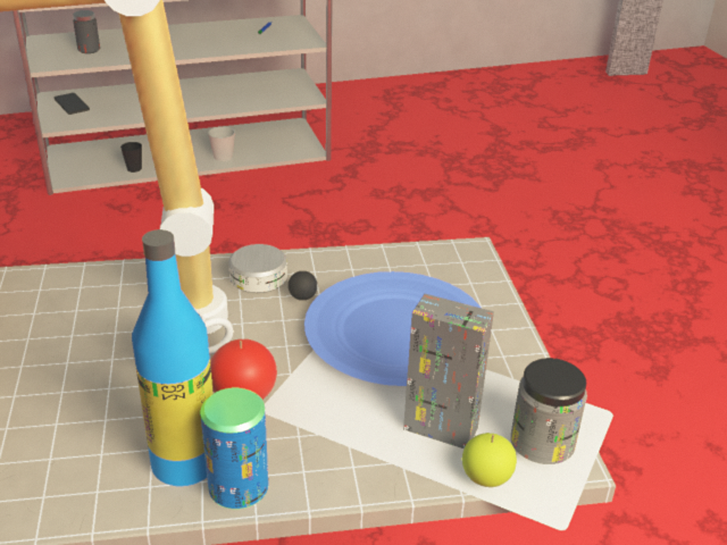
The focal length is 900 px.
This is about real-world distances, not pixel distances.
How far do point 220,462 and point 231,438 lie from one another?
0.039 meters

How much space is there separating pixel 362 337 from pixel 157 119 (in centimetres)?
39.5

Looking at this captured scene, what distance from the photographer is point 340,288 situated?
1288 mm

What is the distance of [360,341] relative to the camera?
120.5 cm

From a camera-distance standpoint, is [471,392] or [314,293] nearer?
[471,392]

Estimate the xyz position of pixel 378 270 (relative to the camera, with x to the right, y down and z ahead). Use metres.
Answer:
(0.023, -0.003, 1.353)

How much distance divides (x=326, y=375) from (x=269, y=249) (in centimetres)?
26.0

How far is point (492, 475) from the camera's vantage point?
0.972 metres

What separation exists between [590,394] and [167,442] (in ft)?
4.419

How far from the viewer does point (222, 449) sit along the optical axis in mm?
913

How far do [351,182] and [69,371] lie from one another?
182.7cm

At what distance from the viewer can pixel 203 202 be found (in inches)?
45.08

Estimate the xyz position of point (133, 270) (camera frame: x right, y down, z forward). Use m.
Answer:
(-0.342, -0.003, 1.335)

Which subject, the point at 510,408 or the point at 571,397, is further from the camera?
the point at 510,408

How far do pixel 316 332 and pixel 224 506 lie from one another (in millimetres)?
308

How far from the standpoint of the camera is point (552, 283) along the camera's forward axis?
2450 millimetres

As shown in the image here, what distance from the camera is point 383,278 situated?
1313 mm

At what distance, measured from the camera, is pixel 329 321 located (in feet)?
4.031

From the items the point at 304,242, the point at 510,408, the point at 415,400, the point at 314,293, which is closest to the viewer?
the point at 415,400

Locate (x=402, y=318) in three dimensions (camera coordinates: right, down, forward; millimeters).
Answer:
(55, 64, 1250)

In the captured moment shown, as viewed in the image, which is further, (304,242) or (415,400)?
(304,242)

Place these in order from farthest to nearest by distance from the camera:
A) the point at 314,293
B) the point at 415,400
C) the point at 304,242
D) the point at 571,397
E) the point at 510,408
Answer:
1. the point at 304,242
2. the point at 314,293
3. the point at 510,408
4. the point at 415,400
5. the point at 571,397

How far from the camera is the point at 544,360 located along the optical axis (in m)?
1.024
